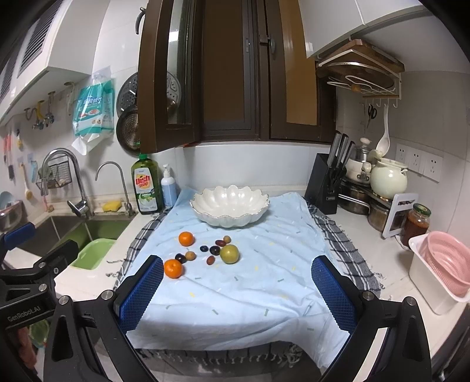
Prompt: If I stand where the camera is, which way do I move my hand to go from the dish soap bottle @ x=146, y=179 to the green fruit @ x=229, y=252, left or right?
Response: right

Prompt: Starting from the centre of the picture, which direction leads away from the dish soap bottle @ x=146, y=179, right or left?
Response: right

